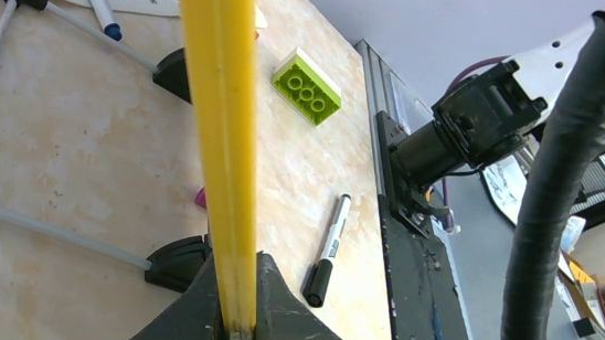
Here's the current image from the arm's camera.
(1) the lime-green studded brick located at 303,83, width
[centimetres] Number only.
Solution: 4
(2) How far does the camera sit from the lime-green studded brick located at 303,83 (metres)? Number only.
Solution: 0.46
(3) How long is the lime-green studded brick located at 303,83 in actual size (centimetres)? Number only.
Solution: 7
